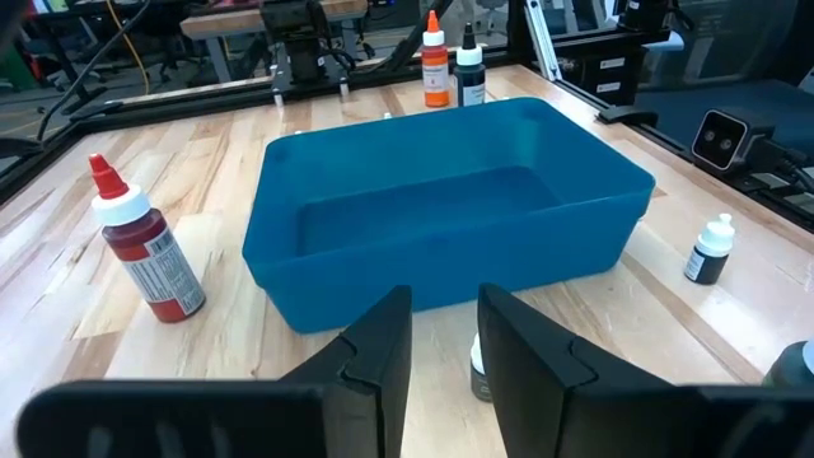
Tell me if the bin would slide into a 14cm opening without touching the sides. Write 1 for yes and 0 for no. 0
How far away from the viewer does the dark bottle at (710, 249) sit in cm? That's 25.6cm.
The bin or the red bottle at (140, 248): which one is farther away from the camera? It would be the bin.
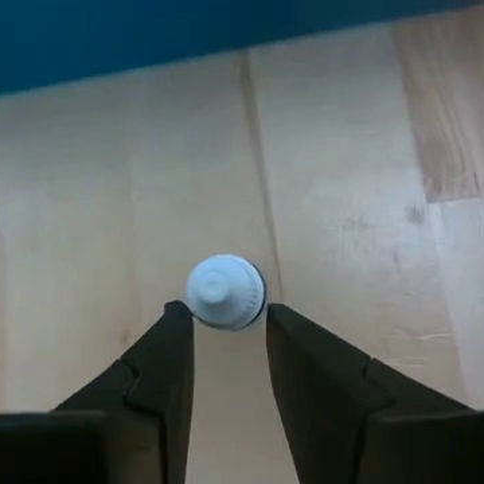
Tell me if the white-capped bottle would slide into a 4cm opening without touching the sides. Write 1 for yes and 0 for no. 1
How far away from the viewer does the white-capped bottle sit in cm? That's 10.5cm.
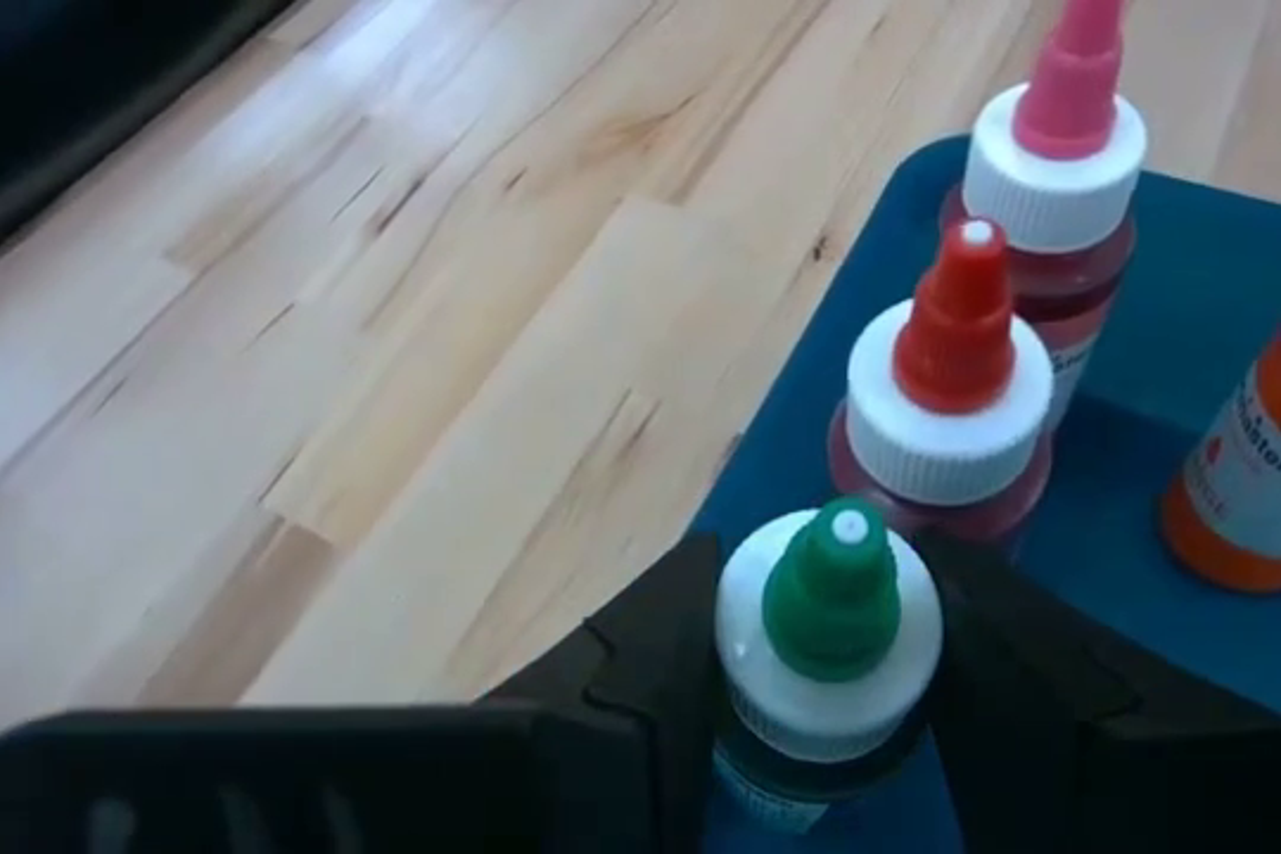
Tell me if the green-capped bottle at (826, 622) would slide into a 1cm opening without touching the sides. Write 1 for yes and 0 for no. 0
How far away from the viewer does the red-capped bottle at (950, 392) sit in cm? That's 9.5cm.
